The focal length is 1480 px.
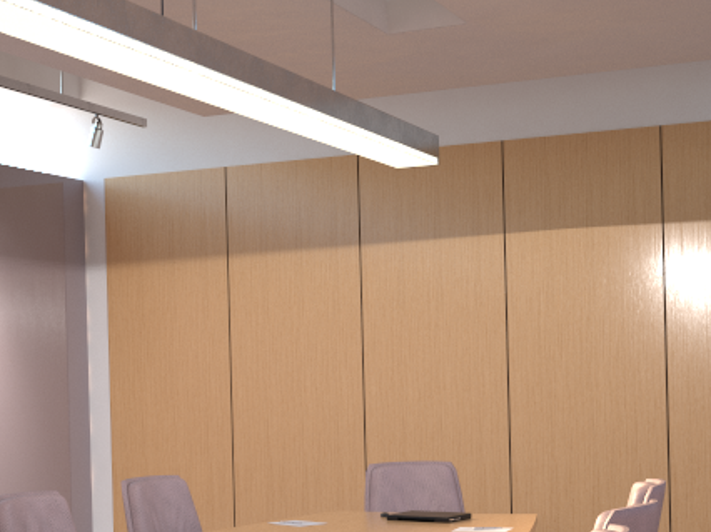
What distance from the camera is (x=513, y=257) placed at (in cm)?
1061

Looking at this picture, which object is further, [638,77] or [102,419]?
[102,419]

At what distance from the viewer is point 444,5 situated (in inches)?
273

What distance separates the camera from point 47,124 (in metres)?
12.1

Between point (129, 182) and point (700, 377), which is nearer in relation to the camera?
point (700, 377)

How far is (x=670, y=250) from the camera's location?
10.2m

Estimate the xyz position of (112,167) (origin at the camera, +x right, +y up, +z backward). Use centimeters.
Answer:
(-194, 79, -1182)

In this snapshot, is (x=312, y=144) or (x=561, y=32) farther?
(x=312, y=144)

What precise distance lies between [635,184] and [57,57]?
4.40 m

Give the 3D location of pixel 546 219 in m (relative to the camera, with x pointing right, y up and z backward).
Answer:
(1.32, 0.32, -10.54)

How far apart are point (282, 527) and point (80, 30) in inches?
121

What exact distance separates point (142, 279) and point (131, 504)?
16.3ft

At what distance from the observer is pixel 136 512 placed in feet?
22.4

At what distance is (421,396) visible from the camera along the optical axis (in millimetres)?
10784

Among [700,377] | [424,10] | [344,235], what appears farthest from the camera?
[344,235]

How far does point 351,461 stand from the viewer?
1095cm

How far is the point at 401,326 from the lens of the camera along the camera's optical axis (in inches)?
428

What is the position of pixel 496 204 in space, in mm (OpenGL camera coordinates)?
(987, 428, -10673)

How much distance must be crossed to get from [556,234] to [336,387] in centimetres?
196

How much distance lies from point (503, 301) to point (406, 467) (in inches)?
120

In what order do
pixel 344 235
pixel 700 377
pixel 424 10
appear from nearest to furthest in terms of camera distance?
pixel 424 10 < pixel 700 377 < pixel 344 235

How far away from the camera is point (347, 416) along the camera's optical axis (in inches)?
432

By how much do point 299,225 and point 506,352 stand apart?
185 centimetres
